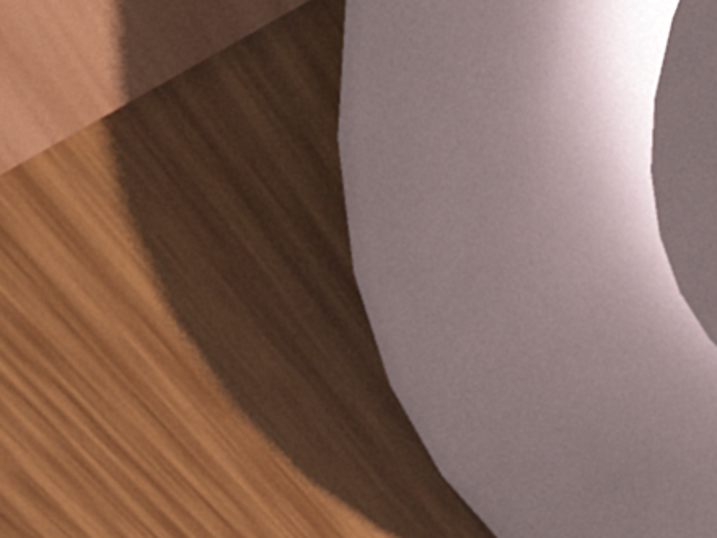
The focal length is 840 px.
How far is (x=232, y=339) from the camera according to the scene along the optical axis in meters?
0.17

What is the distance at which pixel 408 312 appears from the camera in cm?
14.3

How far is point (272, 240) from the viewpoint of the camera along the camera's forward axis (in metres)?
0.16

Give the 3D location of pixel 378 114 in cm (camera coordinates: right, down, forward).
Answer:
(0.3, -2.3, 12.8)

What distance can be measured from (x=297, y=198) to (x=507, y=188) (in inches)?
1.50

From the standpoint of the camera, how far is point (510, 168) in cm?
14.0

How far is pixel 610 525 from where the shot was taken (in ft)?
0.56

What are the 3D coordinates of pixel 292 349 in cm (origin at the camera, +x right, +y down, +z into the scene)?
(-1.3, 1.6, 16.7)

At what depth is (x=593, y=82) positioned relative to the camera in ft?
0.46

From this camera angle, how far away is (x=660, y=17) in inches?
5.49

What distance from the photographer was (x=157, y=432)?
0.17 m

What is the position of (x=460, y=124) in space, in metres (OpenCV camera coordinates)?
(0.016, -0.023, 0.134)

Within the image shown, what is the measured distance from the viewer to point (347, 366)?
0.17 m
